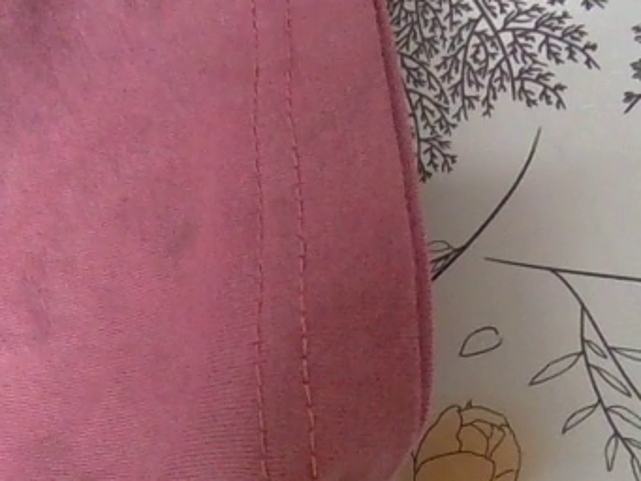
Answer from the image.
Camera-to-point at (324, 453) range, in cm?
=> 10.6
The point at (324, 453) and the point at (160, 232): distance, in cm?
=> 5.0
Range to the point at (294, 209), in cm?
=> 11.8
Depth of the point at (53, 128) from the viewer, in cm?
=> 13.6
Where along the depth axis is the point at (160, 232), counting from the camera, in cm?
=> 13.0
